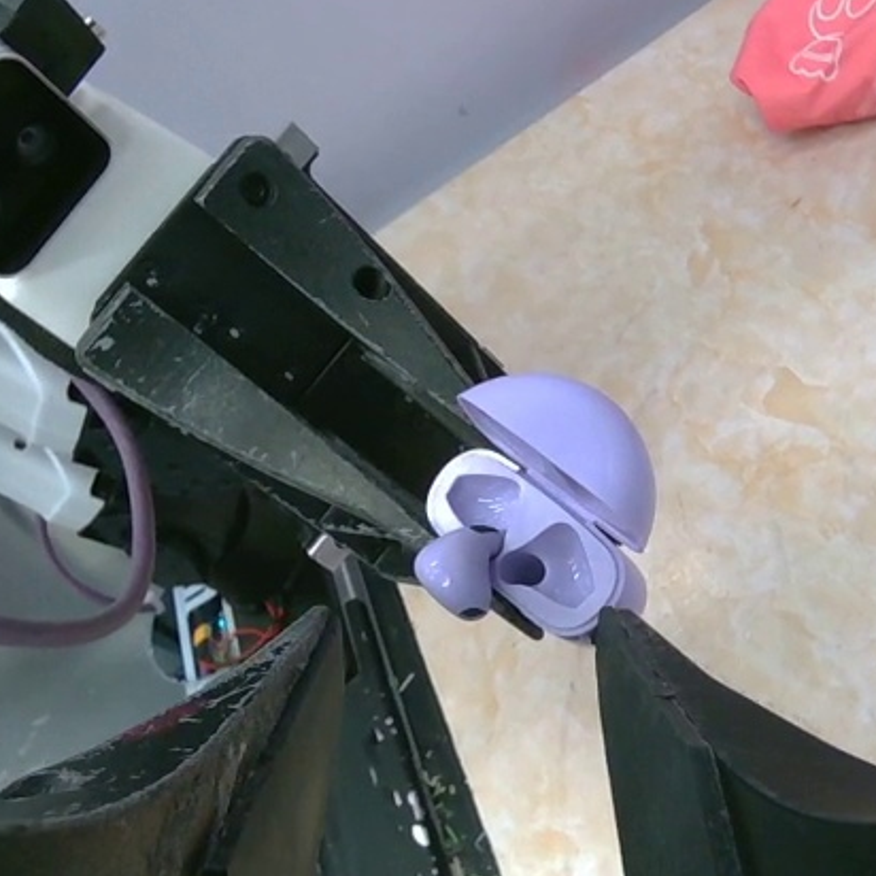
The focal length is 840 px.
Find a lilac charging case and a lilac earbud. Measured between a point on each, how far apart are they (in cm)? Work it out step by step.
Lilac charging case: at (568, 487), depth ~ 15.0 cm
Lilac earbud: at (456, 562), depth ~ 15.2 cm
Gap in the image plane ~ 2.4 cm
Depth gap = 15.2 - 15.0 = 0.2 cm
Total distance = sqrt(gap in the image plane**2 + depth gap**2) = sqrt(2.4**2 + 0.2**2) = 2.4 cm
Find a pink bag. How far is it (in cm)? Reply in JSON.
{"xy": [828, 58], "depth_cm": 46.3}
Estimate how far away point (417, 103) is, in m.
0.659
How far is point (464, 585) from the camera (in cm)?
15.2
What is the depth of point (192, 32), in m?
0.567
